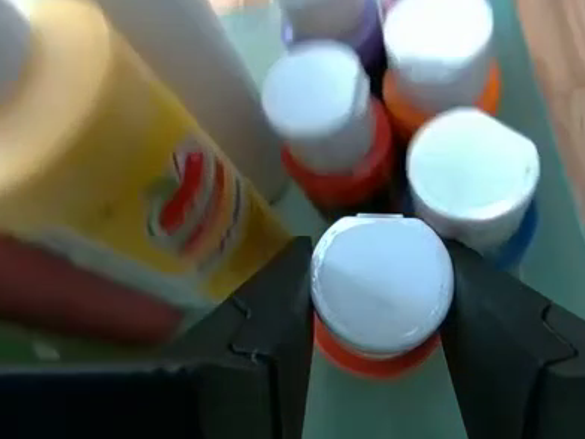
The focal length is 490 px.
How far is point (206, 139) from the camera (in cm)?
12.8
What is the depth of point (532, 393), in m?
0.06
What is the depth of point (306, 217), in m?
0.22
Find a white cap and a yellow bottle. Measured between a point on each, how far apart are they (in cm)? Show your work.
White cap: pixel (382, 272), depth ~ 9.4 cm
Yellow bottle: pixel (51, 150), depth ~ 8.4 cm
Offset across the image ~ 6.3 cm
Depth offset = 9.4 - 8.4 = 1.0 cm
Total distance = sqrt(offset across the image**2 + depth offset**2) = sqrt(6.3**2 + 1.0**2) = 6.4 cm
